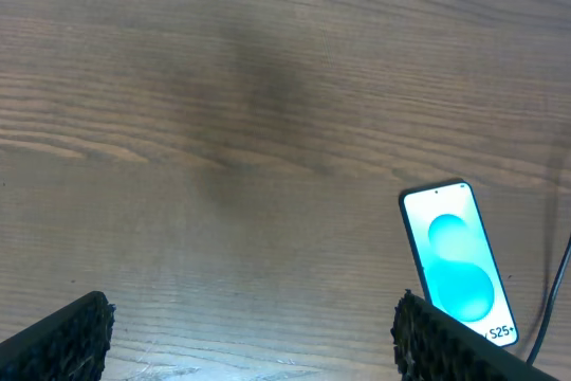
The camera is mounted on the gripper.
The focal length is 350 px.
Is the phone less than 40 centimeters from the gripper's fingertips?
[A] No
[B] Yes

B

